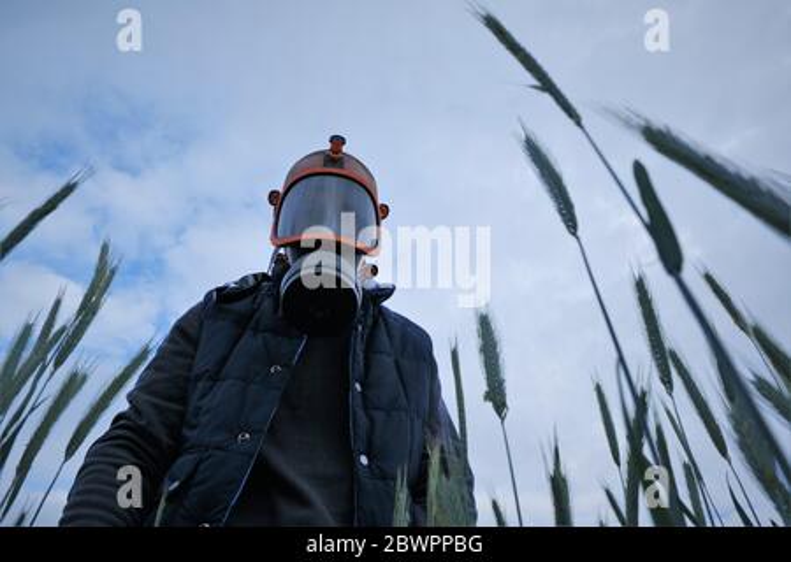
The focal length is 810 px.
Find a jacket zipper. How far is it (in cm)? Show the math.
Position in the image: (261, 443)
Edge pixels: (224, 525), (306, 336)
Apparent size = √((306 - 224)² + (525 - 336)²) = 206 px
True size ≈ 29.2 cm
Distance from the camera = focal length · true size / apparent size = 810 · 29.2 / 206 = 114.8 cm
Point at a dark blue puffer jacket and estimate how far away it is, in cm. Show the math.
Position in the image: (241, 401)
Edge pixels: (90, 450), (438, 383)
Apparent size = √((438 - 90)² + (450 - 383)²) = 354 px
True size ≈ 55.4 cm
Distance from the camera = focal length · true size / apparent size = 810 · 55.4 / 354 = 126.8 cm
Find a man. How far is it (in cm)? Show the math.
Position in the image: (283, 385)
Edge pixels: (164, 522), (385, 206)
Apparent size = √((385 - 164)² + (522 - 206)²) = 386 px
True size ≈ 61.3 cm
Distance from the camera = focal length · true size / apparent size = 810 · 61.3 / 386 = 128.6 cm
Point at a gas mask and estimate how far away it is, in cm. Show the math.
Position in the image: (326, 239)
Edge pixels: (317, 334), (334, 136)
Apparent size = √((334 - 317)² + (334 - 136)²) = 199 px
True size ≈ 33.4 cm
Distance from the camera = focal length · true size / apparent size = 810 · 33.4 / 199 = 135.9 cm
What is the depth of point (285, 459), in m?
1.238
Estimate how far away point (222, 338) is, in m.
1.326
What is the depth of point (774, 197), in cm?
60.8
